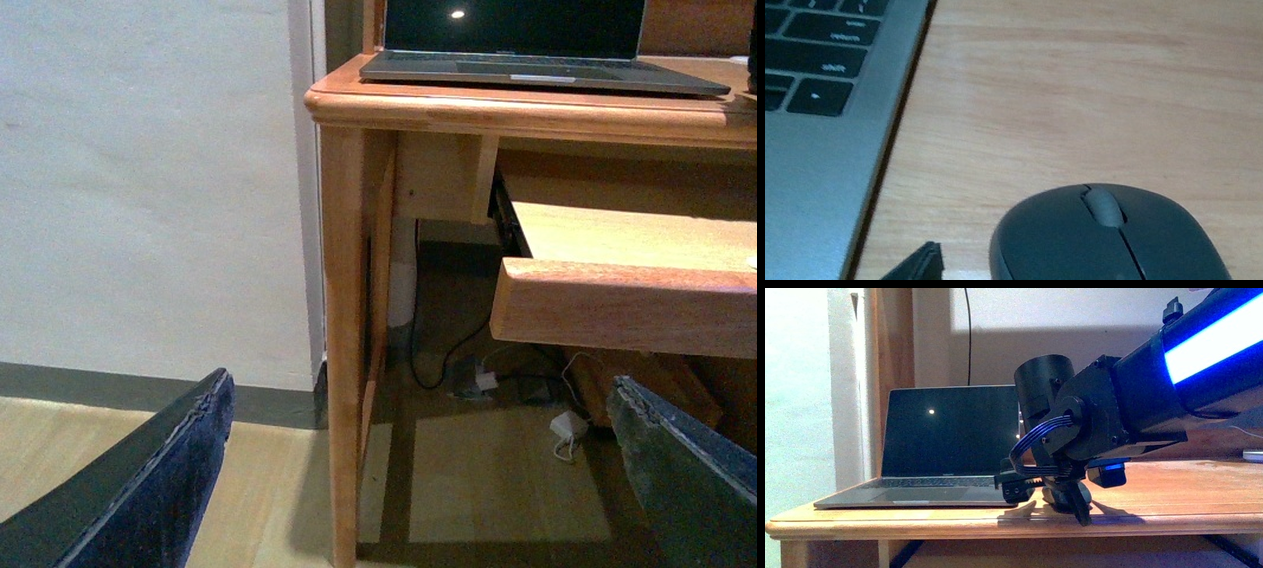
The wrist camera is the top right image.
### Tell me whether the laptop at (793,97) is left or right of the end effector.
left

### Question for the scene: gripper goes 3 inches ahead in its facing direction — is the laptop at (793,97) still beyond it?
nope

